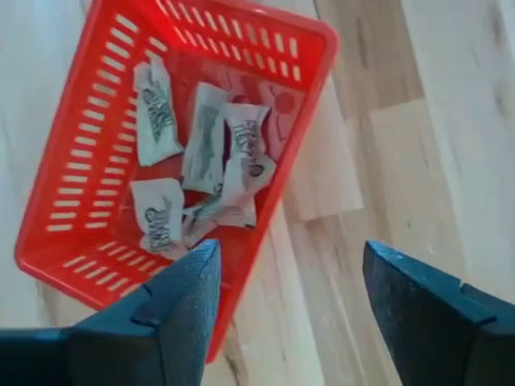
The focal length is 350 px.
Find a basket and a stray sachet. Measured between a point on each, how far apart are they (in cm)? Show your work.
Basket: at (237, 44), depth ~ 17.7 cm
Stray sachet: at (158, 145), depth ~ 20.8 cm
Gap across the image ~ 6.8 cm
Depth gap = 20.8 - 17.7 = 3.1 cm
Total distance = sqrt(gap across the image**2 + depth gap**2) = sqrt(6.8**2 + 3.1**2) = 7.5 cm
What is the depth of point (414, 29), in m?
0.18
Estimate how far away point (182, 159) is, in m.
0.21
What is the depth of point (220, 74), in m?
0.20
